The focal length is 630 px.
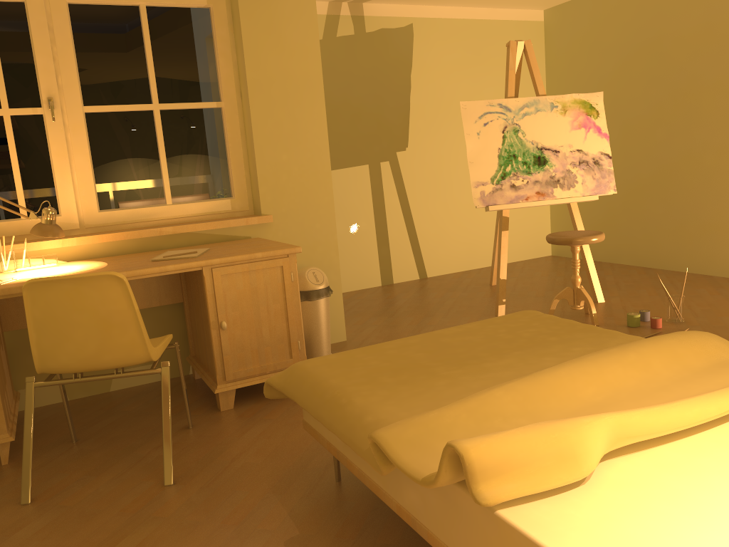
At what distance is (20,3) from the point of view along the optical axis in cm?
312

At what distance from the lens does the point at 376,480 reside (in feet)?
5.74

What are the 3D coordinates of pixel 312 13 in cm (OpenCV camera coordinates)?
(-30, -149, 363)

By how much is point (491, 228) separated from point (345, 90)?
196 cm

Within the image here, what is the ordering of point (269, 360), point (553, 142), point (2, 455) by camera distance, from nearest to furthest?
point (2, 455) < point (269, 360) < point (553, 142)

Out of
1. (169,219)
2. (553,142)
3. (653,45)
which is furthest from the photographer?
(653,45)

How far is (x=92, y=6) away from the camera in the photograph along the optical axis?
326cm

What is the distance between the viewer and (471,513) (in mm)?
1327

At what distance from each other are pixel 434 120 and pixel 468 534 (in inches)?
188

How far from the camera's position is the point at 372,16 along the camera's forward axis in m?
5.31

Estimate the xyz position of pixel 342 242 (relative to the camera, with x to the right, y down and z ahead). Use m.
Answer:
(-0.19, -0.27, 5.43)

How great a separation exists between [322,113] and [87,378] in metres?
2.07

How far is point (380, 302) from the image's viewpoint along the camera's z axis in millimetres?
4985

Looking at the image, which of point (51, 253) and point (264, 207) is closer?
point (51, 253)

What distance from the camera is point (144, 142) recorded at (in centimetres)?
345

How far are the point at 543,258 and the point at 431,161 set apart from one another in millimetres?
1618

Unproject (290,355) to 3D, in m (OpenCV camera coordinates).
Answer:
(-0.36, 0.40, 3.08)

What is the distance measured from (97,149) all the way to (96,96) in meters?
0.27

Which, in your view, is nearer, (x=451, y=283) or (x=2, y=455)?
(x=2, y=455)

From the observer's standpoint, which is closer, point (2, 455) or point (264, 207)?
point (2, 455)

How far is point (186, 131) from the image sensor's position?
3545 mm

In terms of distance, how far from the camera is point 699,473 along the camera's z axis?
1.33m

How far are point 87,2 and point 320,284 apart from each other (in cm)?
189
